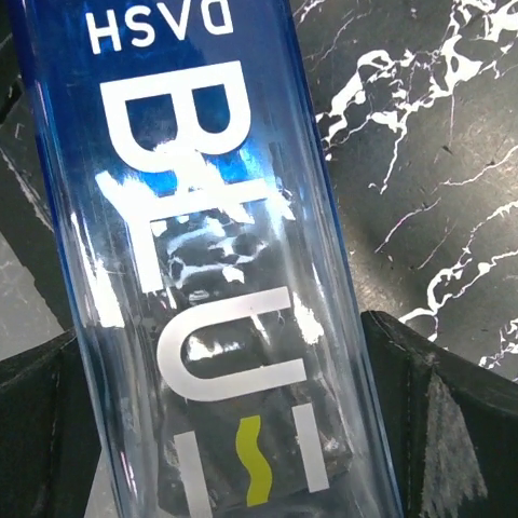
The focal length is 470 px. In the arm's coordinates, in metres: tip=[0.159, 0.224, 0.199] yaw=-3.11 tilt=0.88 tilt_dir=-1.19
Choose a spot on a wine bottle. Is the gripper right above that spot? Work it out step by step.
Wine bottle: at (200, 271)
Where the gripper would land: (243, 319)
Error right in the image ≈ 0.013 m, after correcting for the viewing angle (in raw pixels, the point is left of the landing spot)
Error up in the image ≈ 0.020 m
Image right, in the arm's axes = (cos(yaw), sin(yaw)) = (cos(-3.11), sin(-3.11)) = (-1.000, -0.032)
Image up, in the arm's axes = (-sin(yaw), cos(yaw)) = (0.032, -1.000)
Move = error right * image right + error up * image up = 0.013 * (-1.000, -0.032) + 0.020 * (0.032, -1.000) = (-0.012, -0.020) m
New position = tip + move = (0.159, 0.224) + (-0.012, -0.020) = (0.147, 0.204) m
Length of the move = sqrt((-0.012)^2 + (-0.020)^2) = 0.023 m
Lined up (within 0.02 m)? 0.023 >= 0.02, so no
